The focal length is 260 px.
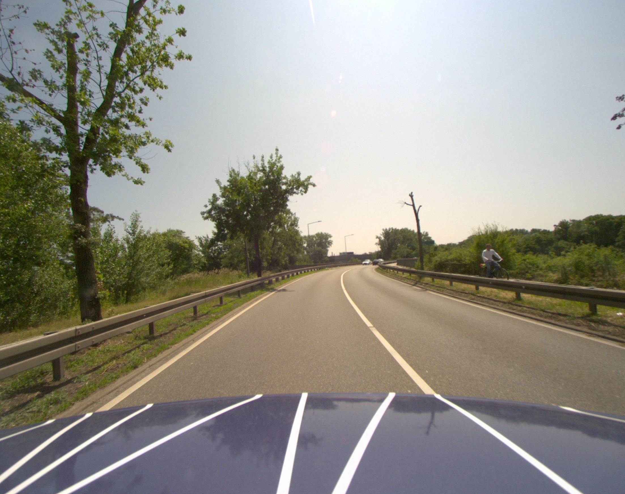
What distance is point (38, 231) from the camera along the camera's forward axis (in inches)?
289

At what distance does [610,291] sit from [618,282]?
44cm

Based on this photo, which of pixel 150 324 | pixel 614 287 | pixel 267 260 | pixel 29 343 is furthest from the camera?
pixel 267 260

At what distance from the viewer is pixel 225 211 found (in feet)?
46.8

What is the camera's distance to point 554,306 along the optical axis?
23.3ft

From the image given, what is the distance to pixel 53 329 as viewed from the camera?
23.5 feet

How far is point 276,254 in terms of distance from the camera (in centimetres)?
3141

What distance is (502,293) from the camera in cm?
771

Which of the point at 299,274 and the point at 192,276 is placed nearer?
the point at 192,276

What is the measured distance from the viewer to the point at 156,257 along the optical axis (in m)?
17.3

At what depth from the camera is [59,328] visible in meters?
7.30

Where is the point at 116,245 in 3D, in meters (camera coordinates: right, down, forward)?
(-9.11, -0.08, 11.70)

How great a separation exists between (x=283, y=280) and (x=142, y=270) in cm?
1020

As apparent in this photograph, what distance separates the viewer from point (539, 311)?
6.70 meters

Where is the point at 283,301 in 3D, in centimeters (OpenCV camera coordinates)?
(-124, 232, 1080)

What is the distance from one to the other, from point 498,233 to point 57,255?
19.9m

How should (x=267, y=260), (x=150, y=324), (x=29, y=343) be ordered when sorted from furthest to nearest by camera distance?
(x=267, y=260), (x=29, y=343), (x=150, y=324)

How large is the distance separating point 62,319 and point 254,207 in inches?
385

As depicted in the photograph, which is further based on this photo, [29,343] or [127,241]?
[127,241]

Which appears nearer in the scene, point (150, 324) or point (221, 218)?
point (150, 324)

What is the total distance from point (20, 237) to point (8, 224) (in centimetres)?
178

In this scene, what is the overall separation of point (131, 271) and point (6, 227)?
7.87 m

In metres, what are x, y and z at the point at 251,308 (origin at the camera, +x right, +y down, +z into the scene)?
(-2.30, 2.29, 9.43)
